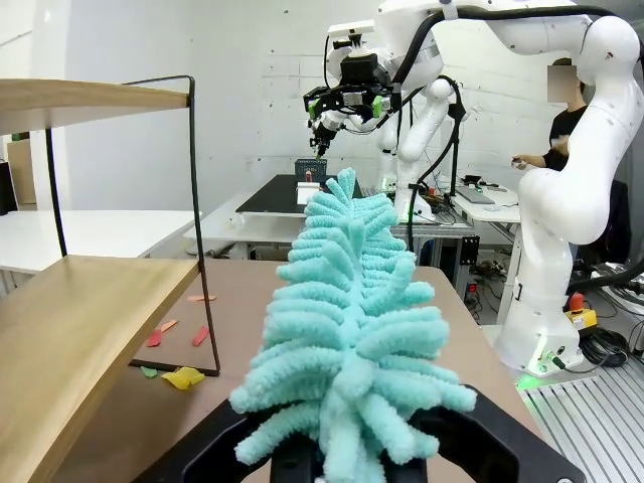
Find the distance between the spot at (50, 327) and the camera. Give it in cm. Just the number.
23.9

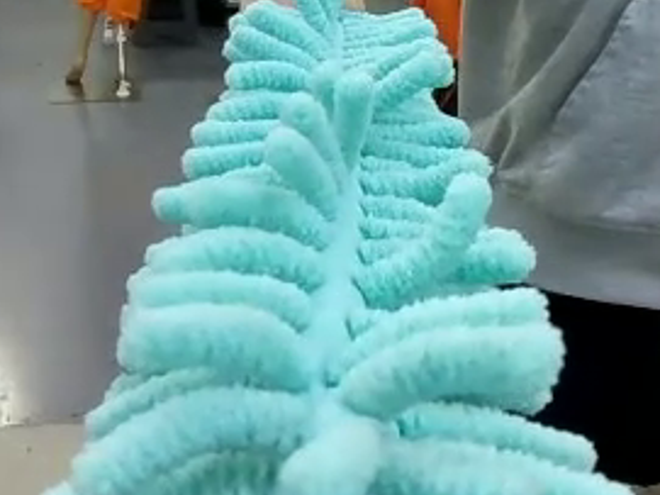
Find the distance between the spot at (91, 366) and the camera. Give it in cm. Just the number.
206.2

